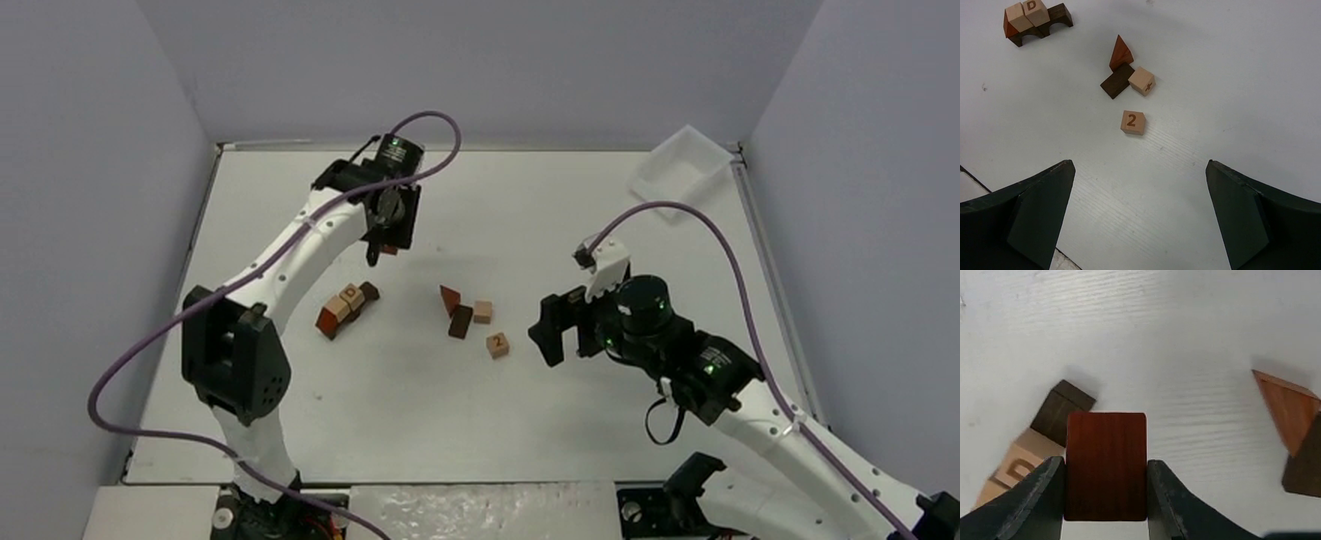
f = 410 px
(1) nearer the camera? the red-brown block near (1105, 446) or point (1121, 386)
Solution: The red-brown block near (1105, 446)
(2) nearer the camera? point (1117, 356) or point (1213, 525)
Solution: Point (1213, 525)
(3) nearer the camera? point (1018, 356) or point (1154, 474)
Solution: Point (1154, 474)
